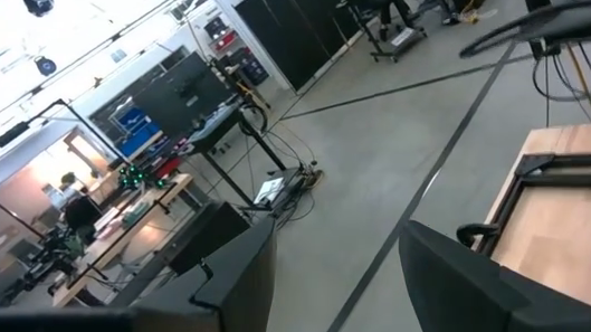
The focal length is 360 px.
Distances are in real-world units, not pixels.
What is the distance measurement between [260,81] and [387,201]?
3.600 m

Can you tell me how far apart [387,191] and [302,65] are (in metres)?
3.374

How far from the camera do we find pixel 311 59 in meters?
5.496

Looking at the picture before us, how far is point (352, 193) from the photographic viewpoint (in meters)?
2.874

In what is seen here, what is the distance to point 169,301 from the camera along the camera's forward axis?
0.060 m

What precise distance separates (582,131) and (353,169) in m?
2.432

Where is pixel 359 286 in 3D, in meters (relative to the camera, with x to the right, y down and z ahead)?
(0.367, 0.696, 2.063)

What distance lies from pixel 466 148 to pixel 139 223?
93.01 inches

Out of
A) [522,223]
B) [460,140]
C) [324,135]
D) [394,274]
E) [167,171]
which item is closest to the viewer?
[522,223]

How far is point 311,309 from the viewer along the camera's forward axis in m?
2.175

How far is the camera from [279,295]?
2461mm

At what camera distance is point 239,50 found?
17.478 ft

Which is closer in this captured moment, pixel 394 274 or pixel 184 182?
pixel 394 274

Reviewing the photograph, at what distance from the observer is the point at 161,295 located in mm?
63

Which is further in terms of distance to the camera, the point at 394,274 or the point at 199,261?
the point at 199,261

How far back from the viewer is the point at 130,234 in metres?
2.598

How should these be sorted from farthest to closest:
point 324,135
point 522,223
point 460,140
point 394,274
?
point 324,135 > point 460,140 > point 394,274 > point 522,223

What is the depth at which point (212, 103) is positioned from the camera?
10.810 feet

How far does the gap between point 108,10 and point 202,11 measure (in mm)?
1187

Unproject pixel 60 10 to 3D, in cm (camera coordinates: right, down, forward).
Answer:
(-276.5, -183.0, 432.5)

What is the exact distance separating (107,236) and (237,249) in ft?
9.871

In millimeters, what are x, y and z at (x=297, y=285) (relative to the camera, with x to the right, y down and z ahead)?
(16, 805, 2423)

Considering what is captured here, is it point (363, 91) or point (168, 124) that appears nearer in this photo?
point (168, 124)
